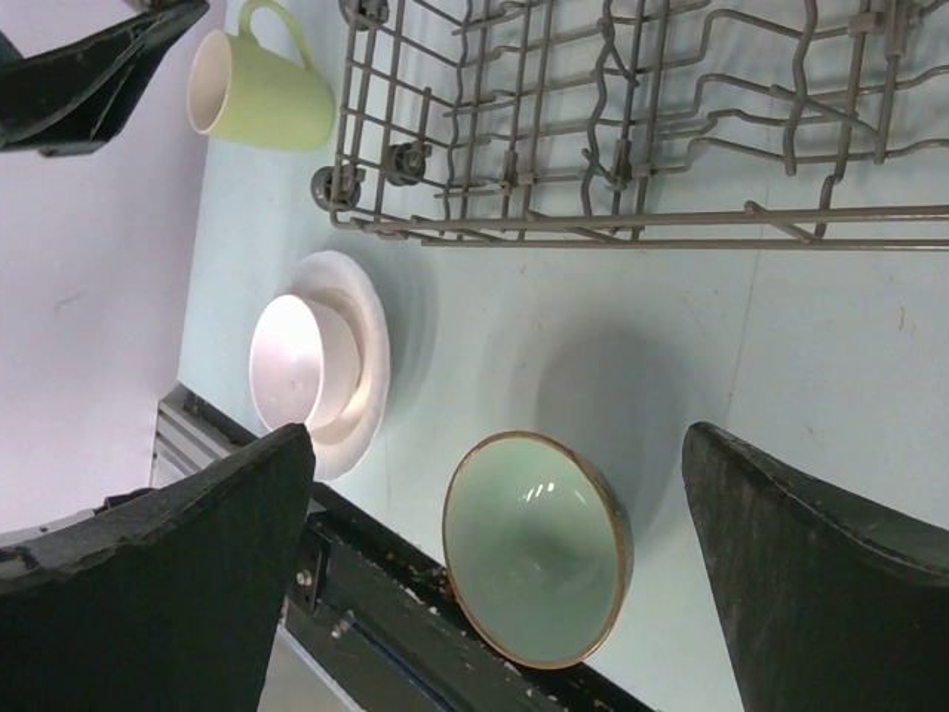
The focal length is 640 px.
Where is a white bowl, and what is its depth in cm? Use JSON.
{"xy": [301, 356], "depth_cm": 53.3}
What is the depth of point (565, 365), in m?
0.39
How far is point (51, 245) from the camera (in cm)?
70.0
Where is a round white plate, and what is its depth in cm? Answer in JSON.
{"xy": [332, 282], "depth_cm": 51.2}
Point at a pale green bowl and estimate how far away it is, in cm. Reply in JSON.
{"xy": [537, 534], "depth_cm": 37.9}
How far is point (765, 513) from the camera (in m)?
0.10
